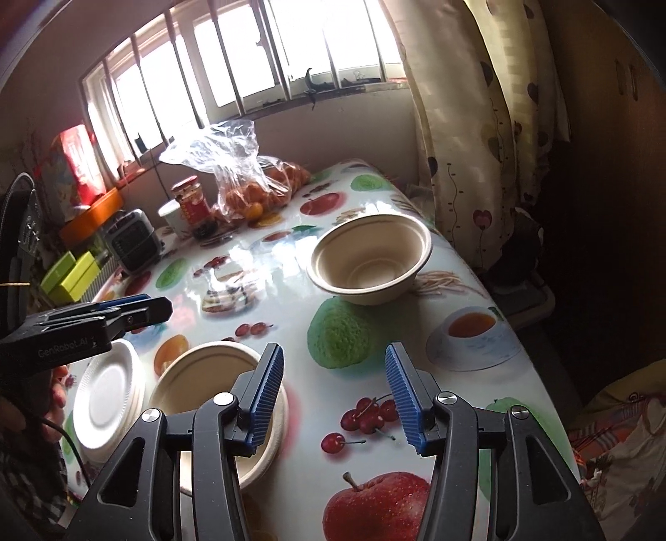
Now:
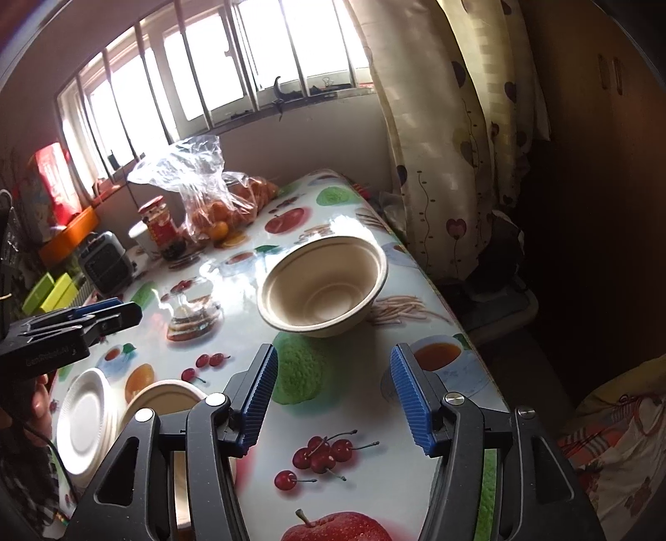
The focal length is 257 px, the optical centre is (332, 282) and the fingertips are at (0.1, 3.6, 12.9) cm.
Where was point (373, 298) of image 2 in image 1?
[415, 272]
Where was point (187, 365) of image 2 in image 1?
[226, 334]
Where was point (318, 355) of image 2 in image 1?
[364, 322]
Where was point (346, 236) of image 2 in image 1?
[390, 215]
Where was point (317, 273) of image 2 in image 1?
[361, 248]
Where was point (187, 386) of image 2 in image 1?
[235, 345]
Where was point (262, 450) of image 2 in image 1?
[309, 414]
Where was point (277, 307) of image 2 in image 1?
[325, 276]
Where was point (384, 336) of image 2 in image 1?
[426, 305]
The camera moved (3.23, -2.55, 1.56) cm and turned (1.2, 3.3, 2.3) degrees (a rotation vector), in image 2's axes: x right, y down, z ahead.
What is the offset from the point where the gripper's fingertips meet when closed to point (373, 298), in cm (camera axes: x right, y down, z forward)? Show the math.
Same point in image 1: (415, 272)
Lens distortion: too large to triangulate
Depth by eye ≈ 20.5 cm
Right of the camera = (x - centre x) · depth / focal length = (373 - 332) · 20.5 / 257 = 3.3 cm
Down from the camera = (y - centre y) · depth / focal length = (298 - 282) · 20.5 / 257 = 1.3 cm
Offset = (right, down, depth) - fingertips = (3.3, 1.3, 20.5) - (0.1, 3.6, 12.9) = (3.2, -2.3, 7.6) cm
Is that point where the fingertips would close? no
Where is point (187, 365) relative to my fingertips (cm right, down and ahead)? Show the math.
Same point in image 1: (226, 334)
Lens distortion: too large to triangulate
Depth by eye ≈ 26.1 cm
Right of the camera ≈ -17.4 cm
Down from the camera ≈ 9.9 cm
Offset = (right, down, depth) - fingertips = (-17.4, 9.9, 26.1) - (0.1, 3.6, 12.9) = (-17.5, 6.3, 13.2) cm
Is that point where the fingertips would close? no
